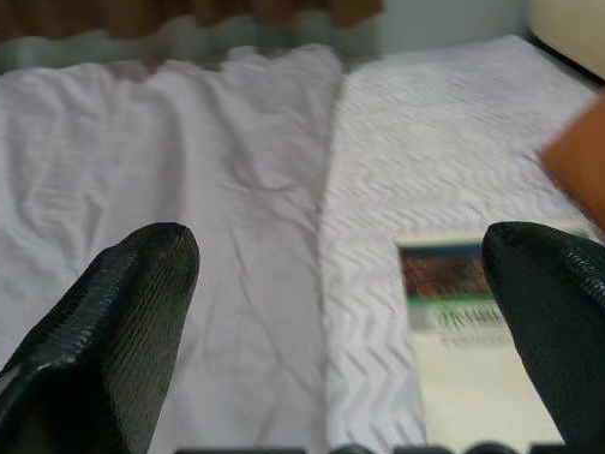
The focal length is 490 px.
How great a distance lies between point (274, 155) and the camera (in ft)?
2.29

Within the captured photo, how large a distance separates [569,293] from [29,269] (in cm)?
60.4

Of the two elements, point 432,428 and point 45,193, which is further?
point 45,193

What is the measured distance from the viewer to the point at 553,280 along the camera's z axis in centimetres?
7.7

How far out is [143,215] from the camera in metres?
0.61

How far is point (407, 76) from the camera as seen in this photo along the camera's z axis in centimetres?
93.8

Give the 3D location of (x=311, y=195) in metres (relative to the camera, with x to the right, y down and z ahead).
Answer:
(0.012, -0.041, 0.621)

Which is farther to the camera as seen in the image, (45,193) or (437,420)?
(45,193)

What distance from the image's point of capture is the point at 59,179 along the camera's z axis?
0.73 m

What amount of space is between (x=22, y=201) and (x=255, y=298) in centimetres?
40.5

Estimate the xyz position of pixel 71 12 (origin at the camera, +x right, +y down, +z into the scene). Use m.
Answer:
(-0.481, -0.446, 1.000)

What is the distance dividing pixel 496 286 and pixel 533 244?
0.74 inches

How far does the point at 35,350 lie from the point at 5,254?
0.63 metres

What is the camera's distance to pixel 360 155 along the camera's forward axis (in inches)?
28.47

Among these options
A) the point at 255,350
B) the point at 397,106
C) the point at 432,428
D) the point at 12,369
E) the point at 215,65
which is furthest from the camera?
the point at 215,65

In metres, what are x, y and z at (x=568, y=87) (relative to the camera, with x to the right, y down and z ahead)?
(0.456, -0.240, 0.815)

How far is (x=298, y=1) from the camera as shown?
950 millimetres

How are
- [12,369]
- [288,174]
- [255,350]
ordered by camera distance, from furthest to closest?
[288,174] → [255,350] → [12,369]

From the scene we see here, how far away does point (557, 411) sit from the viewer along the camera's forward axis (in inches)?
3.10

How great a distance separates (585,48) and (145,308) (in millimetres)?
940

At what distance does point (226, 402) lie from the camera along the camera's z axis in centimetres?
41.3

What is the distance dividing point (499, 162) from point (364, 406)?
412 millimetres

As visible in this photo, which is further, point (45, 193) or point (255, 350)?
point (45, 193)
